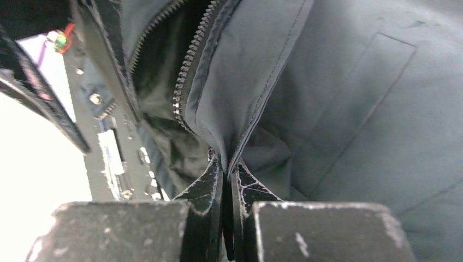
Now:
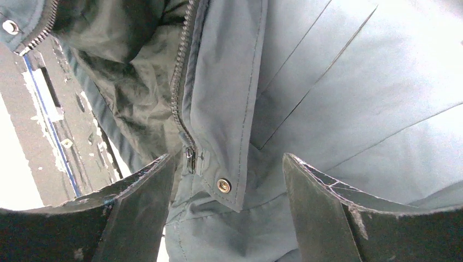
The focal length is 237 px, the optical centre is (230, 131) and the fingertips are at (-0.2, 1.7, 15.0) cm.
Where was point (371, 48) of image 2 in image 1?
[417, 87]
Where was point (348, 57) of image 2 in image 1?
[394, 97]
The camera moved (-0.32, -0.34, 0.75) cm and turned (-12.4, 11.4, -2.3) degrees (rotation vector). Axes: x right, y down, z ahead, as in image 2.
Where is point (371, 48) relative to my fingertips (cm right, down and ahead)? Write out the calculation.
Same point in image 1: (417, 87)
Lens distortion: small, but the shift is too small to rely on once the turn is undone
Estimated depth ≈ 19.3 cm
Right of the camera = (x - centre x) * depth / focal length = (371 - 230) * 19.3 / 237 = 11.5 cm
Down from the camera = (y - centre y) * depth / focal length = (48 - 131) * 19.3 / 237 = -6.8 cm
From the fingertips = (right, down, depth) - fingertips = (11.5, -6.8, 19.3) - (-0.2, 1.7, 15.0) = (11.7, -8.5, 4.3) cm
Would closing now pinch that exact spot? no
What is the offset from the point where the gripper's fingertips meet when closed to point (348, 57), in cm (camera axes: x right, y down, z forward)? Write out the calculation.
Same point in image 1: (394, 97)
Lens distortion: small
With the camera's turn undone = (394, 97) rotated by (12.4, -11.4, 2.3) degrees = (340, 54)
Parallax in x = 340 - 348 = -8 px, too small to triangulate
Estimated depth ≈ 20.0 cm
Right of the camera ≈ 10.1 cm
Down from the camera ≈ -6.4 cm
From the fingertips = (right, down, depth) - fingertips = (10.1, -6.4, 20.0) - (-0.2, 1.7, 15.0) = (10.3, -8.1, 5.0) cm
Would closing now pinch that exact spot? no
